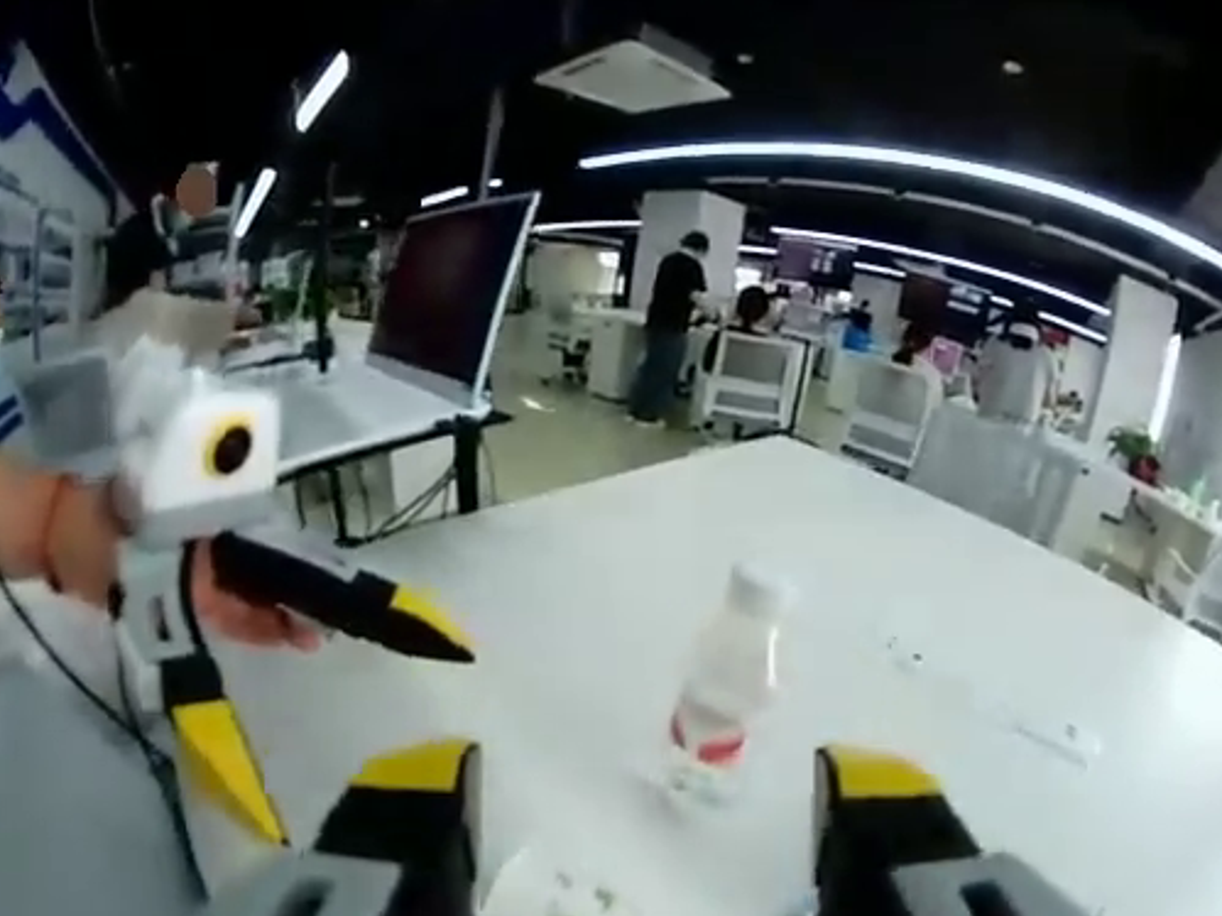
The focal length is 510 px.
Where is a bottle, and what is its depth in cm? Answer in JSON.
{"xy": [733, 667], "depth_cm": 23.7}
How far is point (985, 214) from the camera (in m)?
3.50
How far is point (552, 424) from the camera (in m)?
3.50
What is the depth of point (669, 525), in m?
0.67
